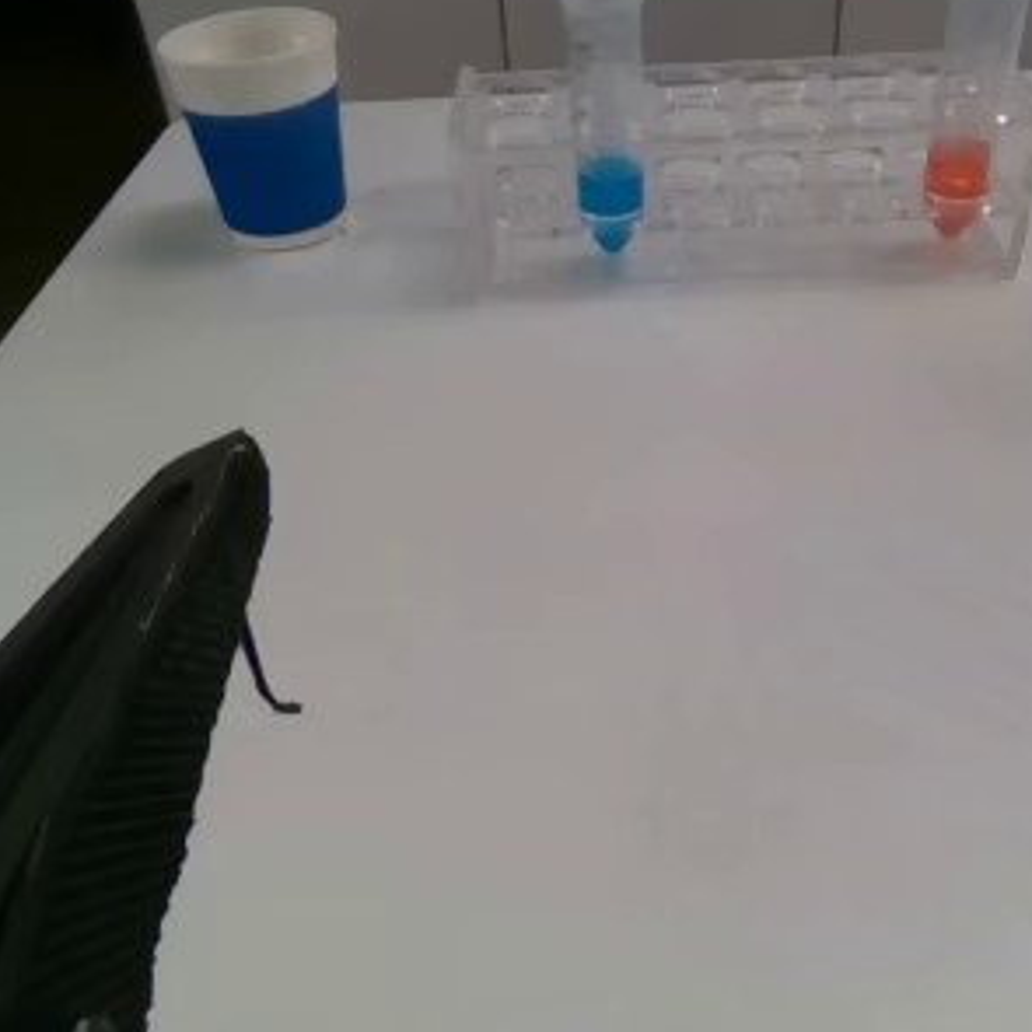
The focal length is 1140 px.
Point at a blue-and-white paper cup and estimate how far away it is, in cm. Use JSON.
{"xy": [246, 61], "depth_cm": 46.9}
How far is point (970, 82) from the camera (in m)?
0.456
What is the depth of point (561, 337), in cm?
46.5
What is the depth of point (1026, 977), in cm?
25.4
